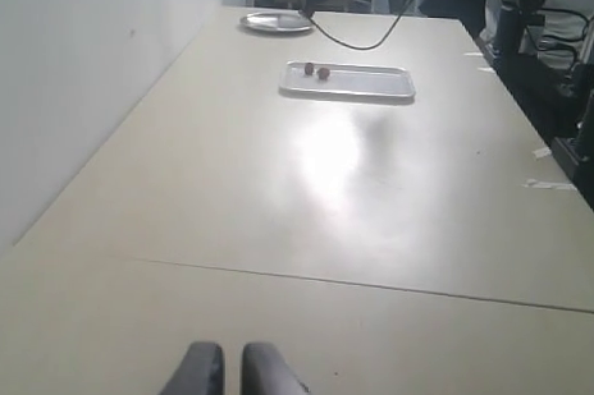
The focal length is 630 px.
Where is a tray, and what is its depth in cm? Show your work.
Position in the image: (350, 81)
Edge pixels: (282, 77), (413, 85)
Size in the image = √((413 - 282)² + (85 - 77)²) = 131 px
Actual size ≈ 24.4 cm
Depth = focal length × actual size / size in the image = 630 × 24.4 / 131 = 117.3 cm
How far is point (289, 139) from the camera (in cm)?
95.8
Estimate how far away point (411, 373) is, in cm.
54.1
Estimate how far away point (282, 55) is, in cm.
132.4
